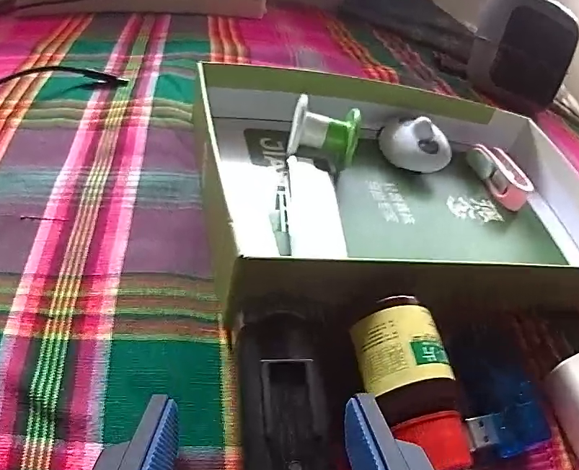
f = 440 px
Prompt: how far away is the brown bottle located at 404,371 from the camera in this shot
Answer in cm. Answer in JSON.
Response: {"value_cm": 12}

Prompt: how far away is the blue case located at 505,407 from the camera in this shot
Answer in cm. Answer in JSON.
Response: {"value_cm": 14}

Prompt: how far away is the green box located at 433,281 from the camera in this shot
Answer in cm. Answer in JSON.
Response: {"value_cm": 15}

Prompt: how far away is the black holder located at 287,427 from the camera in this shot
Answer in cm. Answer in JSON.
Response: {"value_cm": 11}

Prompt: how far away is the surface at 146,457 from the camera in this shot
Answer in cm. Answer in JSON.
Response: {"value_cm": 8}

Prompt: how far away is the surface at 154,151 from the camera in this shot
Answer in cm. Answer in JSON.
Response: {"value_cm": 21}

